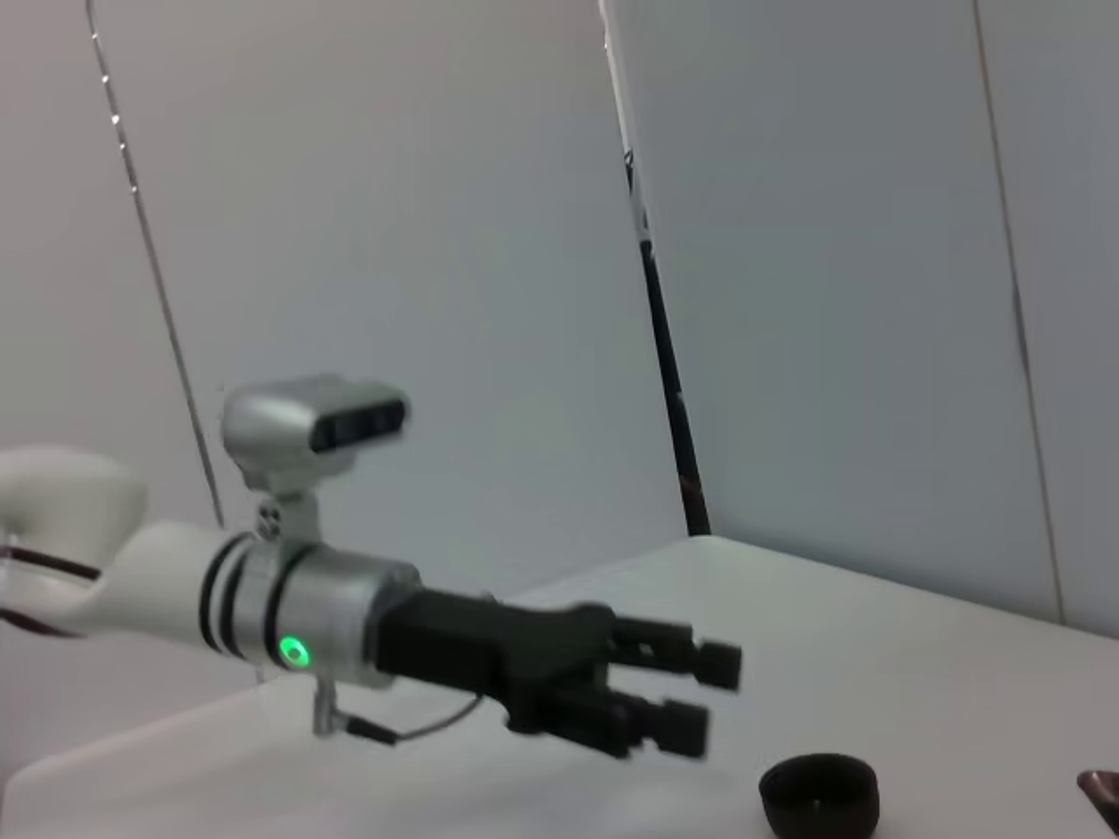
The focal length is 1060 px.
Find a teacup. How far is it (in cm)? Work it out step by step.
Position in the image: (820, 797)
Edge pixels: (761, 796), (878, 796)
Size in the image = 878 - 761 = 117 px
Physical size ≈ 5.1 cm
Depth = focal length · physical size / size in the image = 1060 · 5.1 / 117 = 46.2 cm
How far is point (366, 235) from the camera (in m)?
0.83
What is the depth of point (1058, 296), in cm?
59.9
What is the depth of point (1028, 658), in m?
0.62
